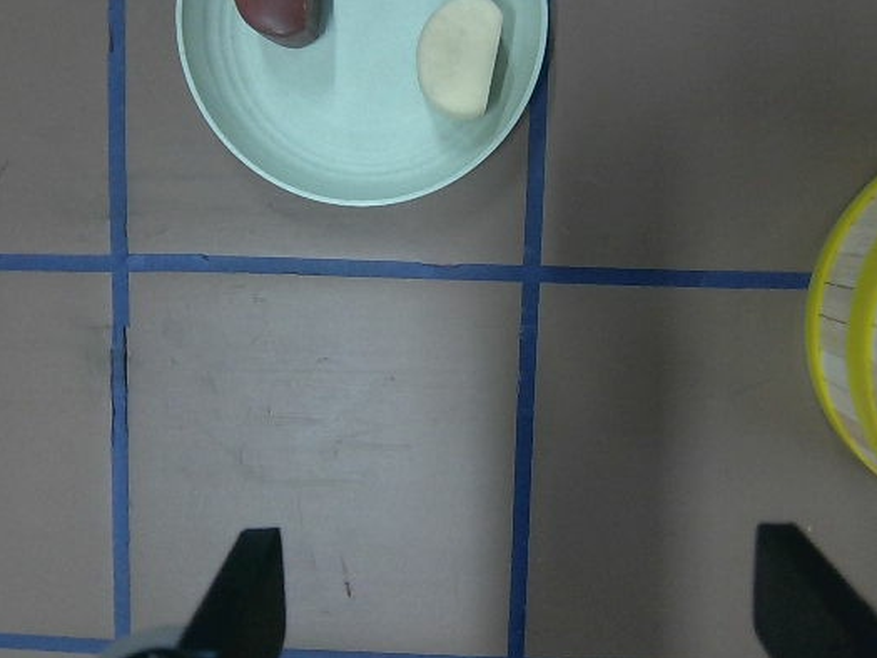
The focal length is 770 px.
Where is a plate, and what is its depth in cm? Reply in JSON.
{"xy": [351, 147], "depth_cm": 43.9}
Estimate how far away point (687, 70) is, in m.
0.433
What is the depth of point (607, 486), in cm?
45.3
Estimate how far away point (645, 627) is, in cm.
45.9
